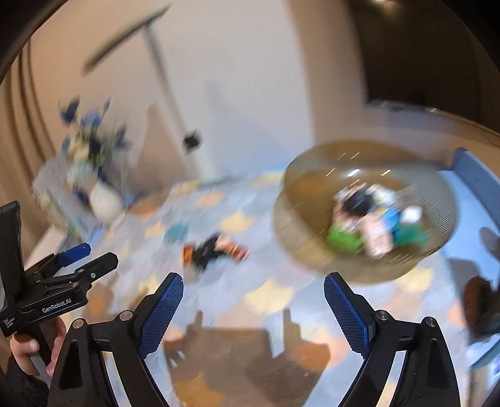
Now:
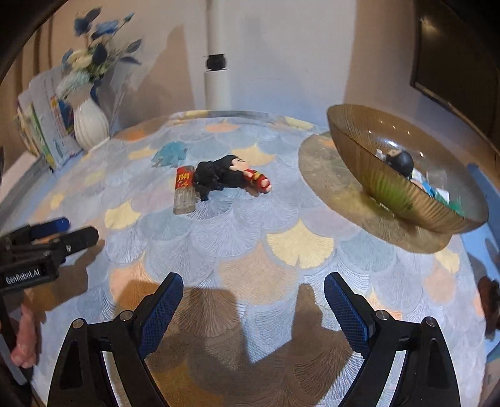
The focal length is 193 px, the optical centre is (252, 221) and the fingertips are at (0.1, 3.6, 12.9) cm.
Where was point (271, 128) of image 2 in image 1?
[251, 190]
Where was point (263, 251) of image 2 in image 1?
[244, 304]
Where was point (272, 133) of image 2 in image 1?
[252, 195]
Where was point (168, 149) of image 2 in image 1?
[173, 229]
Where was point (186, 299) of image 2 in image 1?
[190, 336]
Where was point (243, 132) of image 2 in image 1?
[227, 201]
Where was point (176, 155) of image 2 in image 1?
[180, 233]
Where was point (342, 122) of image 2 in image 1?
[305, 172]
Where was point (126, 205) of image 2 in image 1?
[152, 278]
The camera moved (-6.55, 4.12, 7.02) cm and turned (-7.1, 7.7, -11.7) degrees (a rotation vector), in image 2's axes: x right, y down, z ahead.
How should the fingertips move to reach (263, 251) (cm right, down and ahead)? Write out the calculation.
In image 1: (244, 304)
Lens distortion: small
With the camera's turn undone = (244, 304) rotated by (7.1, -7.7, 11.7) degrees = (205, 273)
Disparity in x = 205 - 263 = -58 px
Pixels from centre = 205 - 252 = -47 px
Depth = (focal length × move right - pixels from centre × move ahead) / disparity = (193 × (-6.55) - (-47) × 7.02) / (-58) = (-1264.15 - (-329.94)) / (-58) = -934.21 / (-58) = 16.1 cm
Right of the camera = (x - centre x) × depth / focal length = (263 - 252) × 16.1 / 193 = 0.9 cm
Down from the camera = (y - centre y) × depth / focal length = (251 - 221) × 16.1 / 193 = 2.5 cm
From the fingertips = (right, down, depth) - fingertips = (0.9, 2.5, 16.1) - (0.1, 3.6, 12.9) = (0.8, -1.1, 3.2) cm
Between the fingers? no
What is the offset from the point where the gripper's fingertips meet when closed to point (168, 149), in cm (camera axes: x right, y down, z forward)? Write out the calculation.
In image 1: (173, 229)
Lens distortion: too large to triangulate
Depth ≈ 23.3 cm
Right of the camera ≈ -11.4 cm
Down from the camera ≈ -9.9 cm
From the fingertips = (right, down, depth) - fingertips = (-11.4, -9.9, 23.3) - (0.1, 3.6, 12.9) = (-11.5, -13.5, 10.4) cm
Between the fingers? no
